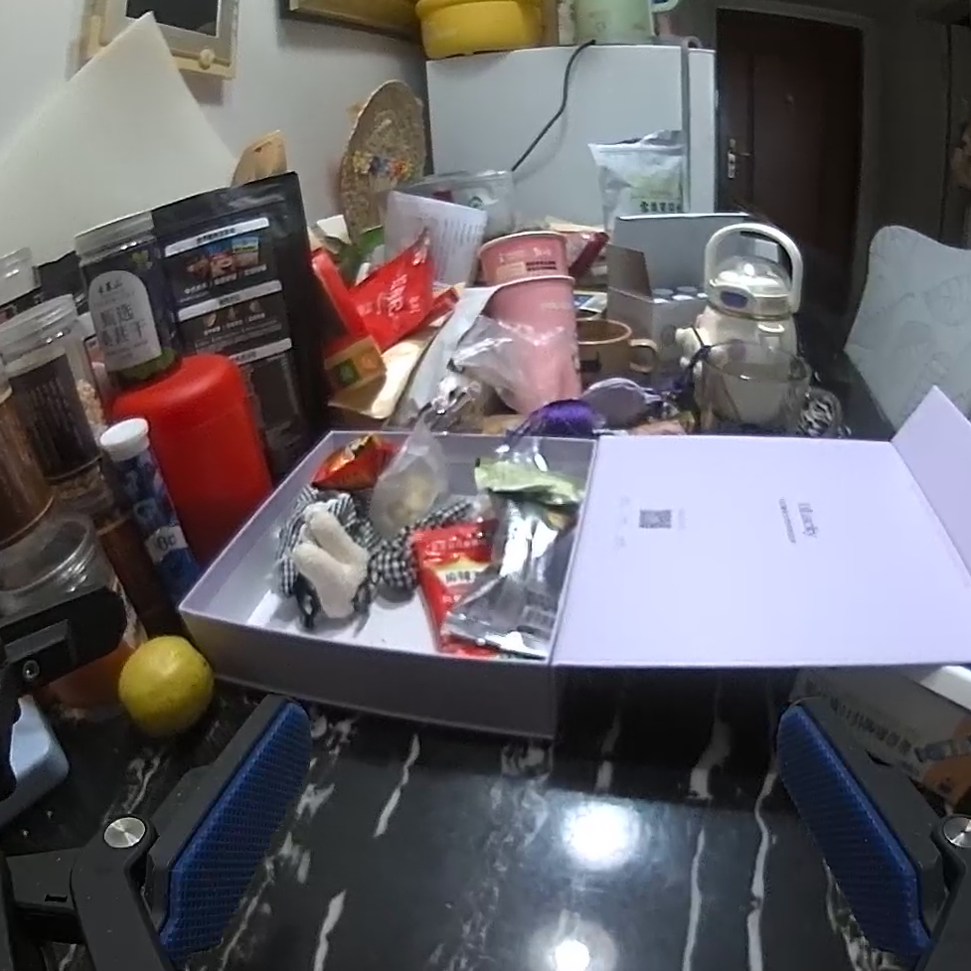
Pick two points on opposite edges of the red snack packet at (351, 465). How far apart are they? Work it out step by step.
Actual size: about 4.5 cm
Edge pixels: (336, 490), (372, 435)
Size in pixels = sqrt((372 - 336)^2 + (490 - 435)^2) = 66 px
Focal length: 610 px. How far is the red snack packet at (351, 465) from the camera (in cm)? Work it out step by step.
Depth = focal length * actual size / size in pixels = 610 * 4.5 / 66 = 41.6 cm
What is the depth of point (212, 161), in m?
0.523
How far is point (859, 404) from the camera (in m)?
0.637
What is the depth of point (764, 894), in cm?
22.6
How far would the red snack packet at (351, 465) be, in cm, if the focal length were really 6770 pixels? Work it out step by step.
Depth = focal length * actual size / size in pixels = 6770 * 4.5 / 66 = 461.6 cm
